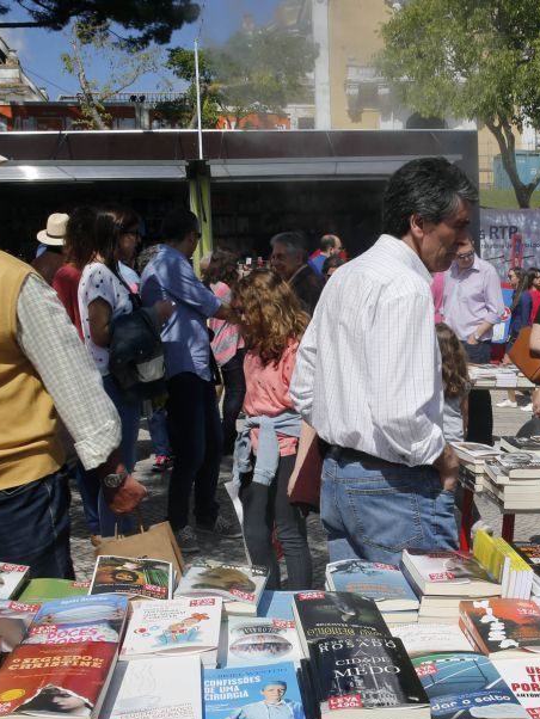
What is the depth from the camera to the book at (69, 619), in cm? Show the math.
Edges: (32, 619), (126, 619)
Actual size parallel to the image plane ~ 20.7 cm
Apparent size = 126 - 32 = 94 px
Focal length ~ 850 px
Distance = focal length * actual size / apparent size = 850 * 20.7 / 94 = 187.2 cm
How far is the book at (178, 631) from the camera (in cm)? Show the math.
Edges: (126, 628), (222, 626)
Actual size parallel to the image plane ~ 21.2 cm
Apparent size = sqrt((222 - 126)**2 + (628 - 626)**2) = 96 px
Distance = focal length * actual size / apparent size = 850 * 21.2 / 96 = 187.7 cm
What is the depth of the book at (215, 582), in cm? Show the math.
Edges: (185, 571), (261, 597)
Actual size parallel to the image plane ~ 20.3 cm
Apparent size = sqrt((261 - 185)**2 + (597 - 571)**2) = 80 px
Distance = focal length * actual size / apparent size = 850 * 20.3 / 80 = 215.7 cm
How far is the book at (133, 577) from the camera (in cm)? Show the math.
Edges: (92, 576), (176, 582)
Actual size parallel to the image plane ~ 21.2 cm
Apparent size = sqrt((176 - 92)**2 + (582 - 576)**2) = 84 px
Distance = focal length * actual size / apparent size = 850 * 21.2 / 84 = 214.5 cm
